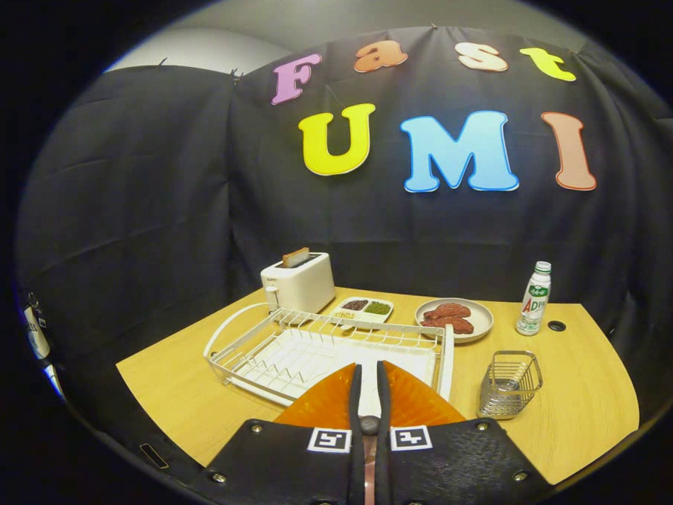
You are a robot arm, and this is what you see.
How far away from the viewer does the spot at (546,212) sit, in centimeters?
49.9
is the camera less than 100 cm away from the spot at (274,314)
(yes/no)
yes
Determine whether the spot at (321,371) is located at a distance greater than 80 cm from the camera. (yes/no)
no
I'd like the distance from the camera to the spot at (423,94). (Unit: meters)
0.612
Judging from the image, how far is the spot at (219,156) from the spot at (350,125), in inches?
24.0
